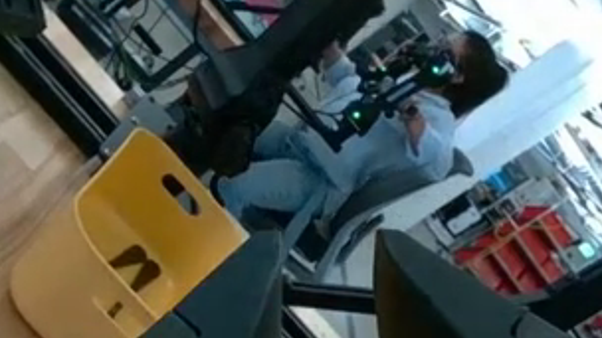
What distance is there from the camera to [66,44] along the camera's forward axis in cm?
69.3

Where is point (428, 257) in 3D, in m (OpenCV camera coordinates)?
(0.018, 0.013, 0.094)

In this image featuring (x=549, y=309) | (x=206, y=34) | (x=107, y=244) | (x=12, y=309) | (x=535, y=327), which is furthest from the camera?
(x=206, y=34)

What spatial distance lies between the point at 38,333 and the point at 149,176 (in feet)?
0.608

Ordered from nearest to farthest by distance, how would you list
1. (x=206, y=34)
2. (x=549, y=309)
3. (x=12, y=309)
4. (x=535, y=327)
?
1. (x=535, y=327)
2. (x=12, y=309)
3. (x=549, y=309)
4. (x=206, y=34)

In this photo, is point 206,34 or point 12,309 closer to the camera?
point 12,309

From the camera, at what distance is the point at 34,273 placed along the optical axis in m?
0.391

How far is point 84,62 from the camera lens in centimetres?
70.3

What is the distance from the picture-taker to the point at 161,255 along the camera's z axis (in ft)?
1.893

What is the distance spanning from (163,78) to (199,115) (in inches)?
96.44

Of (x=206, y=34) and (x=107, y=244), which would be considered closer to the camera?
(x=107, y=244)

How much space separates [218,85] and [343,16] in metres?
0.126

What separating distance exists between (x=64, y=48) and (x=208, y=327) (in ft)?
2.224

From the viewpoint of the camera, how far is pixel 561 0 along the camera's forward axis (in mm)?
4770

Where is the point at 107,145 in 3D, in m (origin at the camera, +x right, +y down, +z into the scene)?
(-0.183, -0.023, 0.599)

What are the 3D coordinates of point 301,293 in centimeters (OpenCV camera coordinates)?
(0.0, 12.7, 66.0)

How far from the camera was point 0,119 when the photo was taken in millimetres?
516

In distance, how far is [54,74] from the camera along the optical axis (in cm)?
62.0

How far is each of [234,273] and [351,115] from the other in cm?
183.5

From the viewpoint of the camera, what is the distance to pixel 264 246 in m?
0.098

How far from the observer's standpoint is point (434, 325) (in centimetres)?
7.9

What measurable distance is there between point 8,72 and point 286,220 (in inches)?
56.19
